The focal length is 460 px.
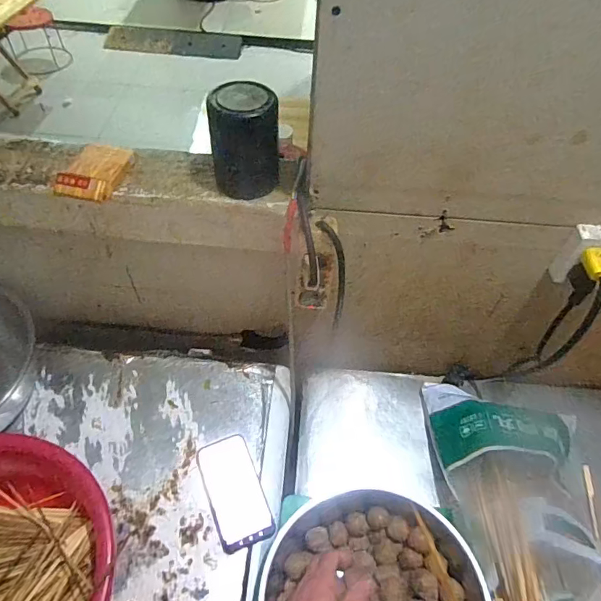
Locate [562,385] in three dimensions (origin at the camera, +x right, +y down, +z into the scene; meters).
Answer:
(0.547, 0.178, 0.956)

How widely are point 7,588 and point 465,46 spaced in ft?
2.64

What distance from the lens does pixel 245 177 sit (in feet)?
1.94

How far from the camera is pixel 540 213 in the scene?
60.4 cm

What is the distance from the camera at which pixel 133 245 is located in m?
0.73

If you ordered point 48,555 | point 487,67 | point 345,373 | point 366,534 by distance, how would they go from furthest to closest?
point 345,373, point 366,534, point 48,555, point 487,67

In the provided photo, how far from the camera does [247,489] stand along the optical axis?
0.73 metres

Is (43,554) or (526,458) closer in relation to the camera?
(43,554)

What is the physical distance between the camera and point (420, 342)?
88.2 centimetres

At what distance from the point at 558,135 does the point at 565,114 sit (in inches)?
1.01

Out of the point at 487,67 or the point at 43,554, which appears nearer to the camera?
the point at 487,67

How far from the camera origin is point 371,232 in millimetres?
663

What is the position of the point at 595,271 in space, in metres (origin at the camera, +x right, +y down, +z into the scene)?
(0.387, -0.038, 0.600)

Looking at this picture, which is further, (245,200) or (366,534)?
(366,534)

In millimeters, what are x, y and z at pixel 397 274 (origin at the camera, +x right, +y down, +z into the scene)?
(156, -42, 735)

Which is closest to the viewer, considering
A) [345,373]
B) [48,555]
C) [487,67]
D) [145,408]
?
[487,67]

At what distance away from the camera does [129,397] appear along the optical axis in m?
0.83

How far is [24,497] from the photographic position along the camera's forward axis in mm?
646

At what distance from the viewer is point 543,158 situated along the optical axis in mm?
542

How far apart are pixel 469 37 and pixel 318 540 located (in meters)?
0.69

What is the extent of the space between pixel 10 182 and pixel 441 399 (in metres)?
0.80

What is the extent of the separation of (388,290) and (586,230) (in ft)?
0.95

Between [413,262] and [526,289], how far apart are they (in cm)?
18.7
